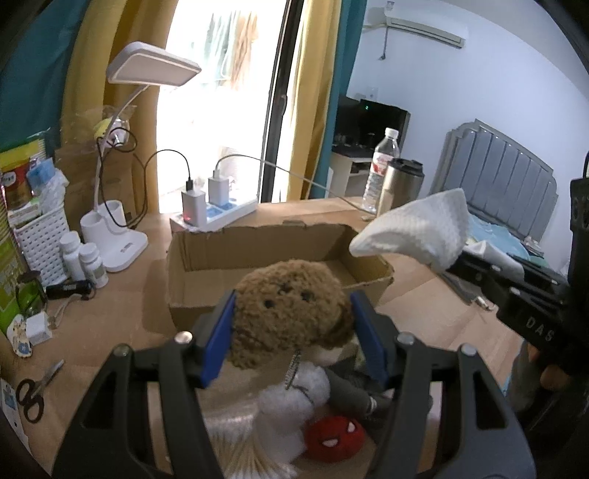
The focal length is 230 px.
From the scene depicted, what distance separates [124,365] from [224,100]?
69.43 inches

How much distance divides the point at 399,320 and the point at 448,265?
0.634 feet

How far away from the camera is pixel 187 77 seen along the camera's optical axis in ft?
0.74

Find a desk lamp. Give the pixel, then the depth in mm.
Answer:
(118, 209), 289 mm

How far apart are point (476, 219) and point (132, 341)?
220.1 centimetres

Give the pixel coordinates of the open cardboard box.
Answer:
(272, 258)

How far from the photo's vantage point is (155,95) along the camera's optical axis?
0.35m

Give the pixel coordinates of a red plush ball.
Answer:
(333, 437)

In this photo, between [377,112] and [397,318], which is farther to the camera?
[377,112]

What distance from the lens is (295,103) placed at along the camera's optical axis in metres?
0.90

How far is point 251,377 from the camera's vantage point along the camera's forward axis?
195 mm

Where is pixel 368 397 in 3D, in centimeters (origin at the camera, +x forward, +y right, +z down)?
(15.8, 6.8, 14.3)

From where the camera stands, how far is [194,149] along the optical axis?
1.63 m

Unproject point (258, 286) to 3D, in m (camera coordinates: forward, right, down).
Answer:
(0.111, -0.017, 0.024)

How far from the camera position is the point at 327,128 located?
42.45 inches

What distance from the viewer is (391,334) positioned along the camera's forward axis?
79mm

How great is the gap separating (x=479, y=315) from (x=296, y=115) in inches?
39.02

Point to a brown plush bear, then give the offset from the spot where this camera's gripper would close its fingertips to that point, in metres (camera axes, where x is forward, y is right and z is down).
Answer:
[287, 310], offset (-0.027, -0.002, -0.001)

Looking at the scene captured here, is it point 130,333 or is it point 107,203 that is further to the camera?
point 107,203

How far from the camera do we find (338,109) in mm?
1460

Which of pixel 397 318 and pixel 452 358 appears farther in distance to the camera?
pixel 397 318
